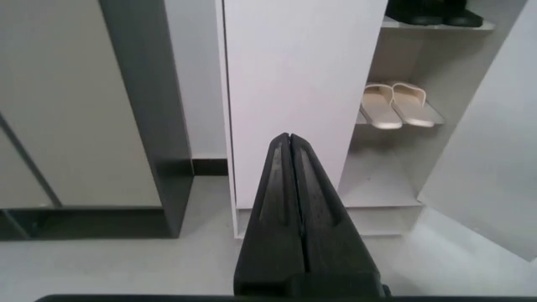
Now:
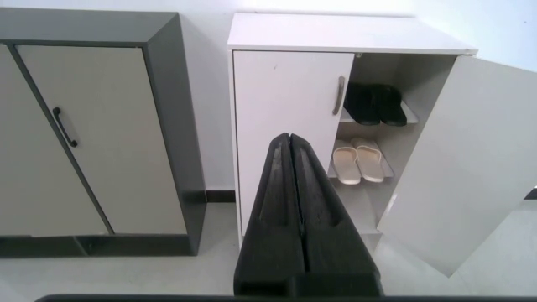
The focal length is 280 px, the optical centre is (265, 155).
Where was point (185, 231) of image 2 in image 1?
[158, 203]
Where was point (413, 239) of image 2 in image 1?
[473, 209]
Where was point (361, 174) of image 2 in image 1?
[401, 118]
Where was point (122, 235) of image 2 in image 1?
[72, 208]
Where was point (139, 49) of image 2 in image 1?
out of view
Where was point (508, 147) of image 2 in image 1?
out of view
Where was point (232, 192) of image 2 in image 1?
[225, 162]
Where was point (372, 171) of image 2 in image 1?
[417, 114]
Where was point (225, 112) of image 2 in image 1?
[213, 44]
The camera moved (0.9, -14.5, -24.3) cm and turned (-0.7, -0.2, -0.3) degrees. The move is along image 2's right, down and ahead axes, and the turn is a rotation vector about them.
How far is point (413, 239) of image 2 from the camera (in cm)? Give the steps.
In image 1: (473, 209)
Lens distortion: small
Without the rotation = (473, 209) rotated by (0.7, 0.2, 0.3) degrees = (474, 207)
Disparity in x = 474 - 413 = 61 px
Pixels from centre = 474 - 265 = 209 px
Depth = (focal length * move right - pixels from centre * move ahead) / disparity = (280 * 0.9 - 209 * (-24.3)) / 61 = (252 - (-5078.7)) / 61 = 5330.7 / 61 = 87.4 cm
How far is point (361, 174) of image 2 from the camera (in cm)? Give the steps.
In image 1: (401, 118)
Lens distortion: small
Without the rotation = (401, 118) rotated by (0.7, 0.2, 0.3) degrees = (403, 115)
Disparity in y = 115 - 174 = -59 px
Pixels from centre = 115 - 155 = -40 px
Depth = (focal length * move down - pixels from centre * move ahead) / disparity = (280 * (-14.5) - (-40) * (-24.3)) / (-59) = (-4060 - 972) / (-59) = -5032 / (-59) = 85.3 cm
